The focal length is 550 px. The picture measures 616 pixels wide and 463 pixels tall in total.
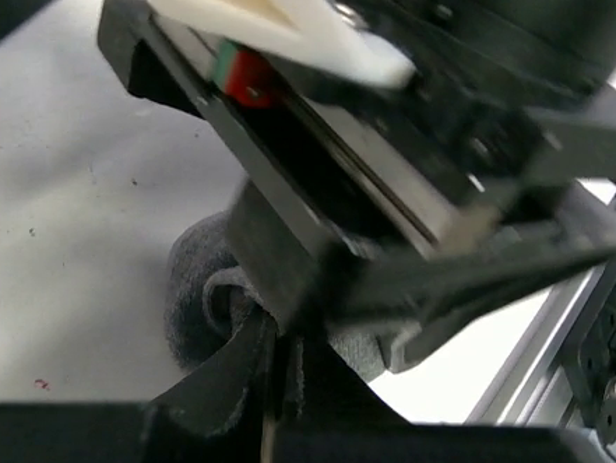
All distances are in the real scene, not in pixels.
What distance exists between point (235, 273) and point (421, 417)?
0.12 metres

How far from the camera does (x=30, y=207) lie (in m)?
0.13

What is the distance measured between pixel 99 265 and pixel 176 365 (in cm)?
3.5

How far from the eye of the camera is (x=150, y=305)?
0.487ft

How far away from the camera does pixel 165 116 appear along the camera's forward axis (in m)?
0.16

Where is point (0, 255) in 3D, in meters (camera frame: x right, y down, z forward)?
(-0.072, 0.006, 0.127)

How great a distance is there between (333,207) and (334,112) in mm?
13

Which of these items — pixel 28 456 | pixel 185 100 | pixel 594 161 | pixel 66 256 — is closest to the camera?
pixel 28 456

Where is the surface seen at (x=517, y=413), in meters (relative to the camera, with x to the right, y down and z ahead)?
(0.101, 0.087, 0.259)

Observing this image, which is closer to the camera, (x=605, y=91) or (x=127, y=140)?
(x=605, y=91)

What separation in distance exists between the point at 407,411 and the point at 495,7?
0.558 ft

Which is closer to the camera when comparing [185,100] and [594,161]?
[594,161]

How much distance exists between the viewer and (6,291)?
127mm

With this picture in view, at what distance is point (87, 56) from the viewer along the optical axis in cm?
14.5

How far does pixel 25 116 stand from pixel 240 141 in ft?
0.29

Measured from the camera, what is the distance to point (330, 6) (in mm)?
63

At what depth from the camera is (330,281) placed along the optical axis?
0.198ft

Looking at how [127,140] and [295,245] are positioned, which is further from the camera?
[127,140]

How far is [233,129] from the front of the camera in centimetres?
7.0

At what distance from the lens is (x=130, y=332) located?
0.14m

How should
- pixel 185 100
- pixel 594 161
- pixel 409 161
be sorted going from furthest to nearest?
pixel 185 100
pixel 594 161
pixel 409 161

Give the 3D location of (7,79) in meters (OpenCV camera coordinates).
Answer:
(-0.072, -0.037, 0.132)
